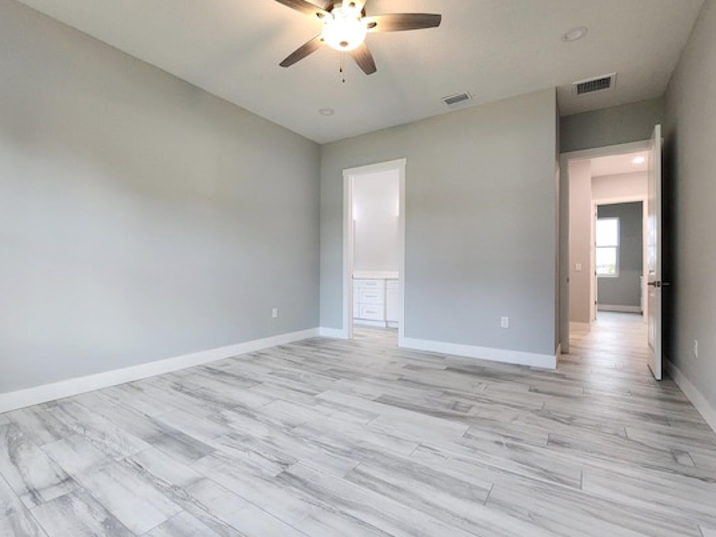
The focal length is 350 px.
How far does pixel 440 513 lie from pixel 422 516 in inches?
3.1

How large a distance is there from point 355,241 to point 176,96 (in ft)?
13.8

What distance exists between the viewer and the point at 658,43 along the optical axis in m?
2.78

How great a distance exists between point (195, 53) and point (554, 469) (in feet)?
12.5

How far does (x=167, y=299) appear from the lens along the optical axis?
10.3ft

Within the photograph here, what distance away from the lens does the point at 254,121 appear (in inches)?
158

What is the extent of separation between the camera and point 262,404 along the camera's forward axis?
2.48 m

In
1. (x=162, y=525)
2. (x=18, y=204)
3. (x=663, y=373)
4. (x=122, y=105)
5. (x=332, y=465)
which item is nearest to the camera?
(x=162, y=525)

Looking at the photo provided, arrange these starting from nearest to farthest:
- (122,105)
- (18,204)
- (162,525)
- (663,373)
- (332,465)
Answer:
(162,525), (332,465), (18,204), (122,105), (663,373)

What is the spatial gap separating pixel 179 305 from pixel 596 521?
3.29m

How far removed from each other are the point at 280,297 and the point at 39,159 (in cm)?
266

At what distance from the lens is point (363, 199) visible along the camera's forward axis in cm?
682

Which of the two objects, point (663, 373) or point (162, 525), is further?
point (663, 373)

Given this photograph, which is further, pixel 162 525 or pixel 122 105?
pixel 122 105

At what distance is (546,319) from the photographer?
11.6 ft

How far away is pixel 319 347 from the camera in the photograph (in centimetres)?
430

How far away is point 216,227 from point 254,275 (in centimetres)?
72

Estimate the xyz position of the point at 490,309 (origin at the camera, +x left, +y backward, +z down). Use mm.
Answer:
(-1411, -3804, 442)

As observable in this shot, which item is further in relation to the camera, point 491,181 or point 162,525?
point 491,181

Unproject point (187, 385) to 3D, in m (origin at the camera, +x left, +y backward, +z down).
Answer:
(1.42, -2.82, 0.97)

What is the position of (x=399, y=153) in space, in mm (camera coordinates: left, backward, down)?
(-509, -4382, -1453)

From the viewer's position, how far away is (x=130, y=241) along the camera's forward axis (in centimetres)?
287

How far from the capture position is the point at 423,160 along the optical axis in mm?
4199
